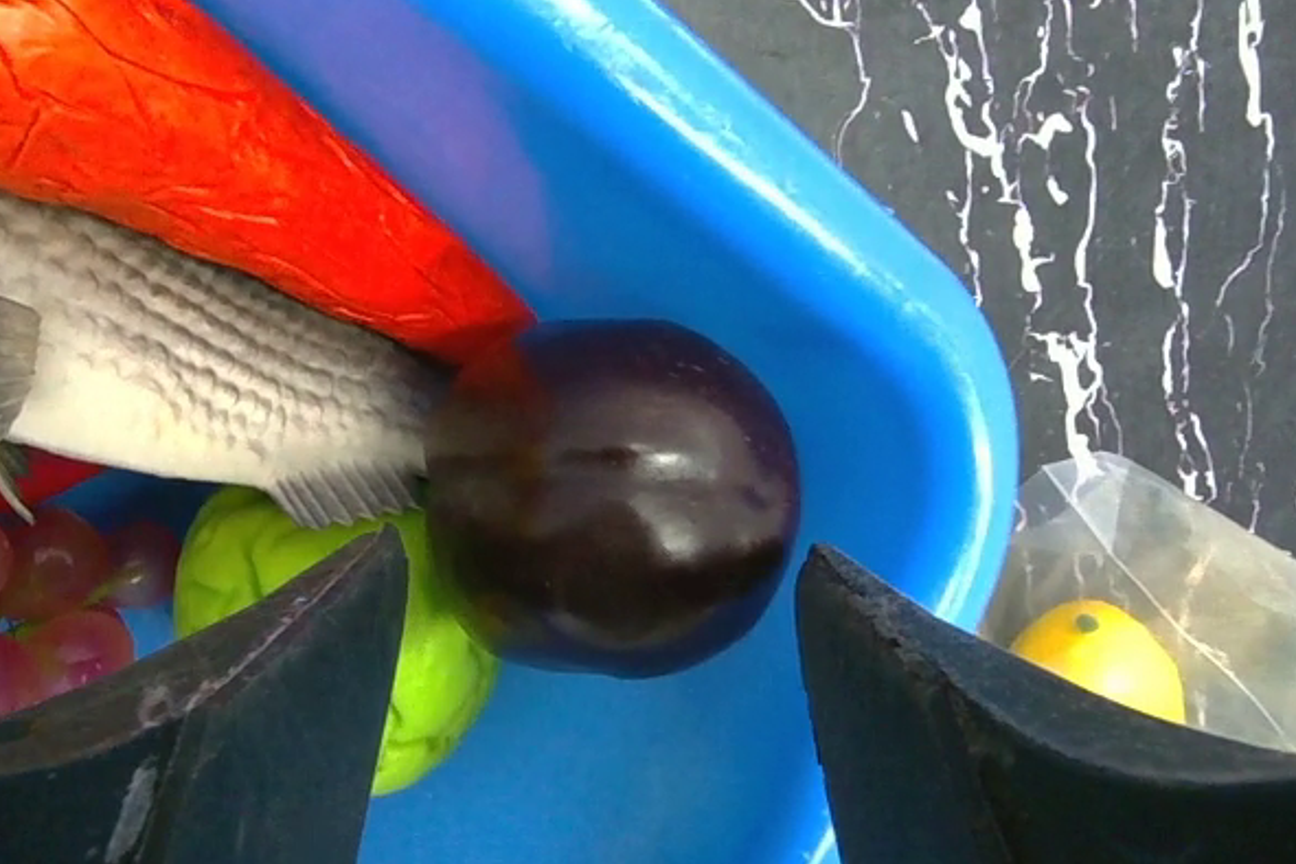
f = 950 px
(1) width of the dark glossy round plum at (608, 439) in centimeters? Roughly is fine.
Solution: About 6 centimeters.
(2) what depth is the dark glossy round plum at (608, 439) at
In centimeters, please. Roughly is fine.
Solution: About 14 centimeters.
